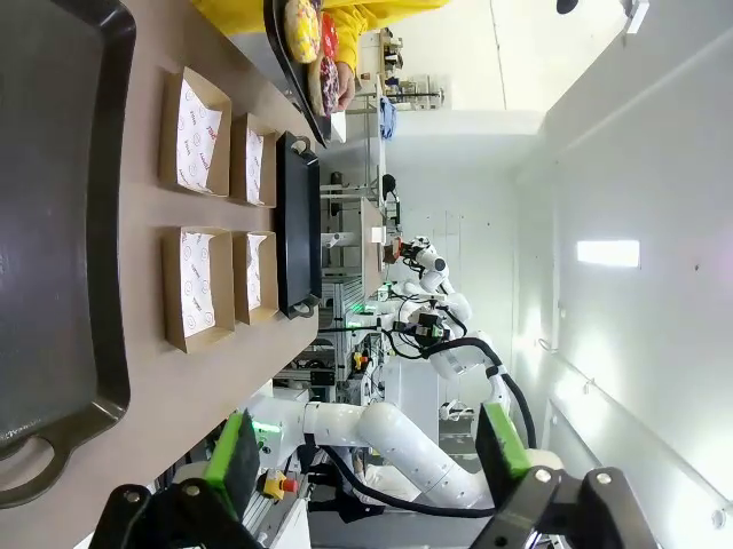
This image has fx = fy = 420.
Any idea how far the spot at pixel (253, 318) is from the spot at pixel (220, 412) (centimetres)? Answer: About 17 centimetres.
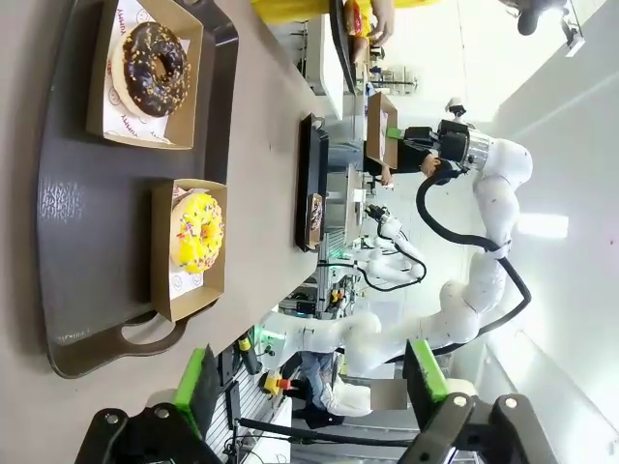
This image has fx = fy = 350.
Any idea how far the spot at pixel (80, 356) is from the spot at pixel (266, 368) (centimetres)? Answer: About 99 centimetres.
